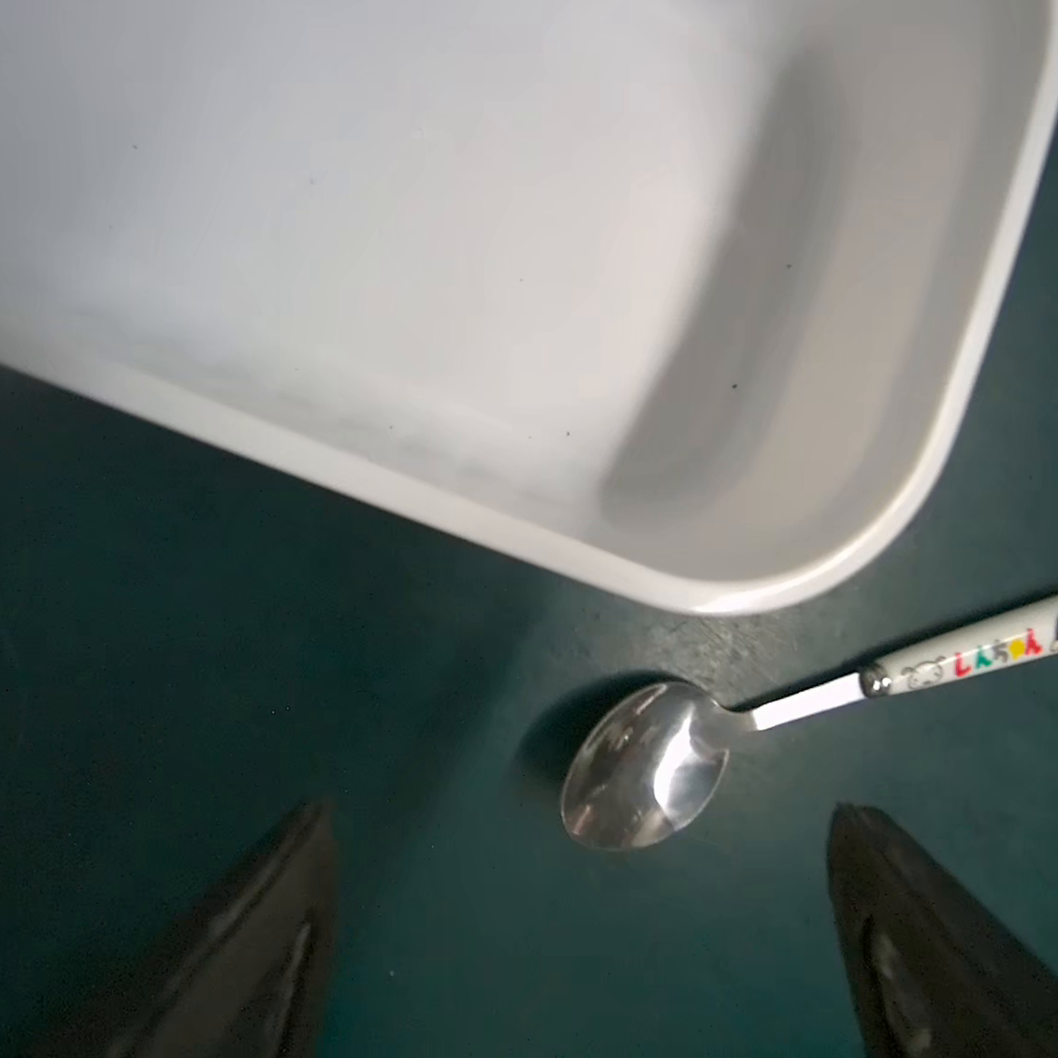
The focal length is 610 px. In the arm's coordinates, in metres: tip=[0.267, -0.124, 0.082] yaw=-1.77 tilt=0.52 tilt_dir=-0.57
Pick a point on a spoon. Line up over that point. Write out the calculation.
Spoon: at (651, 760)
Going straight down, the gripper lands at: (539, 702)
Gap right in the picture ~ 0.025 m
Gap up in the picture ~ -0.009 m
Picture right, in the arm's axes = (cos(yaw), sin(yaw)) = (cos(-1.77), sin(-1.77)) = (-0.198, -0.980)
Picture up, in the arm's axes = (-sin(yaw), cos(yaw)) = (0.980, -0.198)
Move = gap right * picture right + gap up * picture up = 0.025 * (-0.198, -0.980) + (-0.009) * (0.980, -0.198) = (-0.014, -0.023) m
Goal = tip + move = (0.267, -0.124) + (-0.014, -0.023) = (0.253, -0.147) m
Distance to move = sqrt((-0.014)**2 + (-0.023)**2) = 0.027 m
Lined up already (within 0.02 m)? 0.027 >= 0.02, so no
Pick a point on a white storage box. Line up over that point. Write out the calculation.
White storage box: at (555, 252)
Going straight down, the gripper lands at: (539, 702)
Gap right in the picture ~ 0.004 m
Gap up in the picture ~ 0.111 m
Picture right, in the arm's axes = (cos(yaw), sin(yaw)) = (cos(-1.77), sin(-1.77)) = (-0.198, -0.980)
Picture up, in the arm's axes = (-sin(yaw), cos(yaw)) = (0.980, -0.198)
Move = gap right * picture right + gap up * picture up = 0.004 * (-0.198, -0.980) + 0.111 * (0.980, -0.198) = (0.108, -0.026) m
Goal = tip + move = (0.267, -0.124) + (0.108, -0.026) = (0.375, -0.150) m
Distance to move = sqrt(0.108**2 + (-0.026)**2) = 0.111 m
Lined up already (within 0.02 m)? 0.111 >= 0.02, so no
